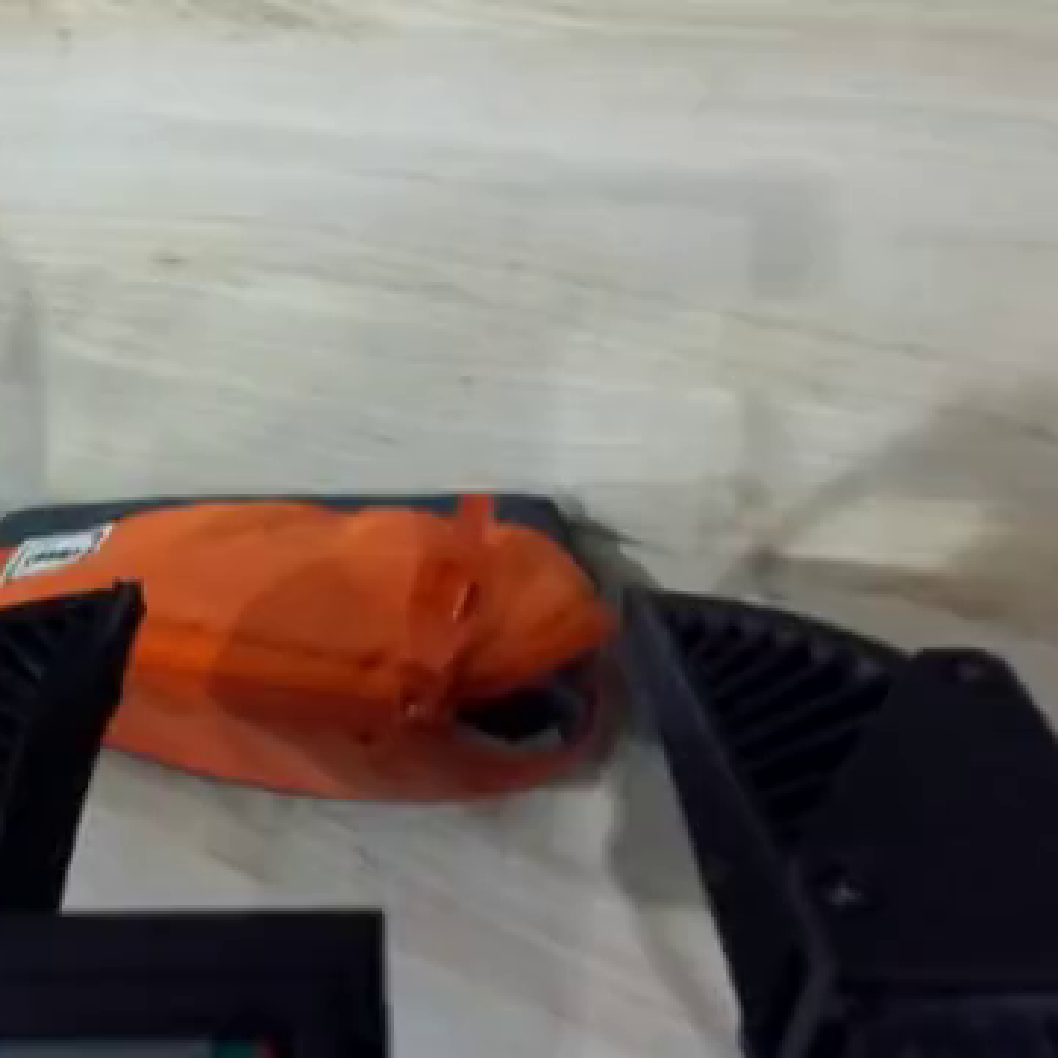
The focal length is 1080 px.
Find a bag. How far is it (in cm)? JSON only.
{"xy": [298, 662], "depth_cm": 24.9}
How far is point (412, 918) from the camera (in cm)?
32.8
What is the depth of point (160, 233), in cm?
38.1
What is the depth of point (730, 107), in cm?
29.6
